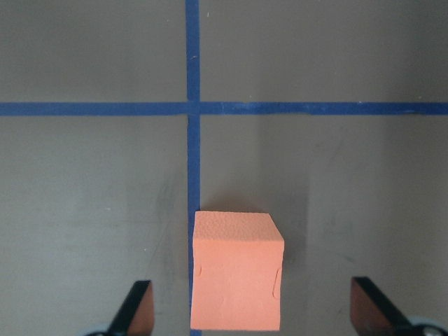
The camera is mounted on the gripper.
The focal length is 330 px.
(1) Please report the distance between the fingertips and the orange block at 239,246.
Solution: 5 cm
